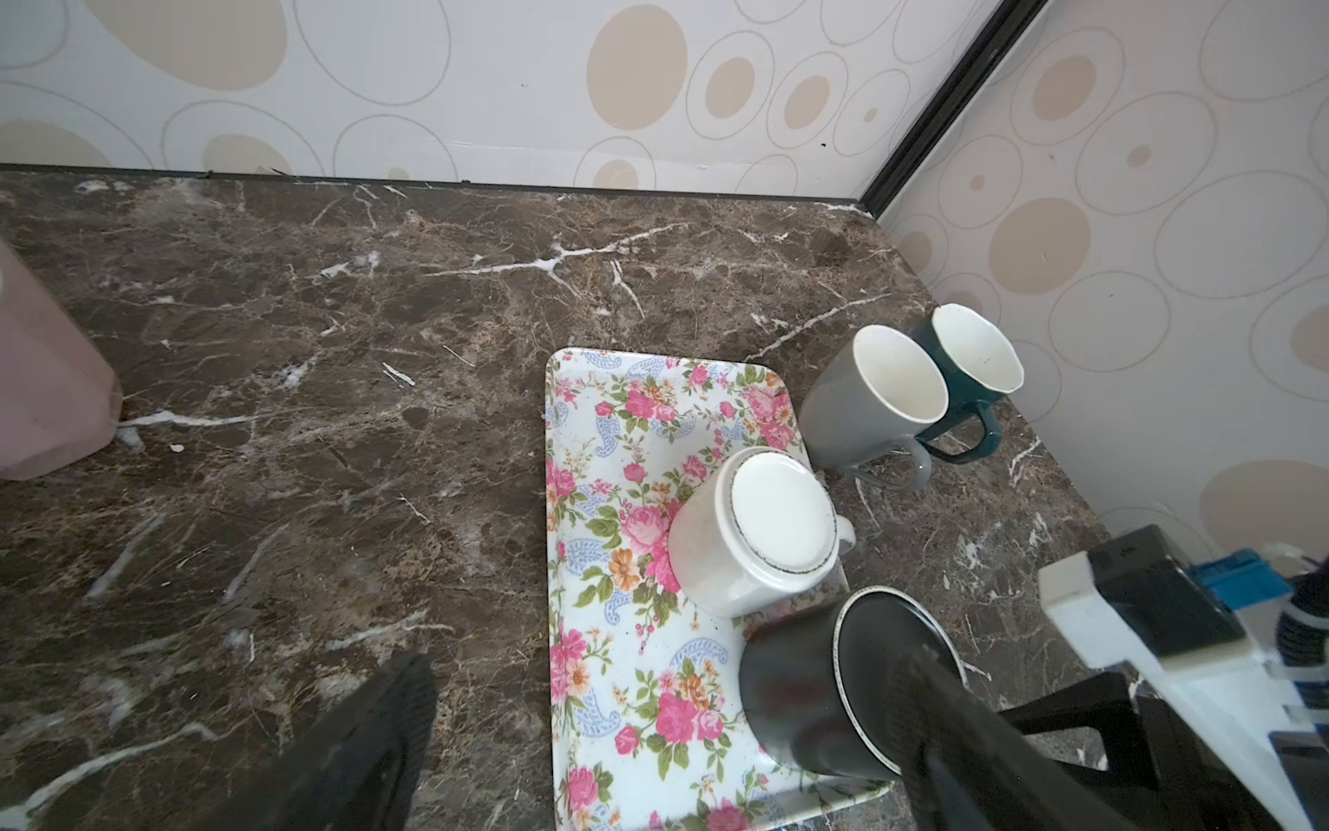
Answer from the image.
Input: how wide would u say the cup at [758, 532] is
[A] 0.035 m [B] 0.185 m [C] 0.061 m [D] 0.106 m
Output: [D]
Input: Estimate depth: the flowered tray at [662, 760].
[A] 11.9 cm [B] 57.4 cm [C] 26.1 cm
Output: [C]
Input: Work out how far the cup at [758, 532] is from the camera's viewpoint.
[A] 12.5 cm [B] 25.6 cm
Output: [B]
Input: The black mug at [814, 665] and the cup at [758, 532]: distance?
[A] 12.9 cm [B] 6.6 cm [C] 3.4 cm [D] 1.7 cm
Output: [B]
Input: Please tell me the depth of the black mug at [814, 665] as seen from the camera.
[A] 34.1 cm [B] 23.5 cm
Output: [B]
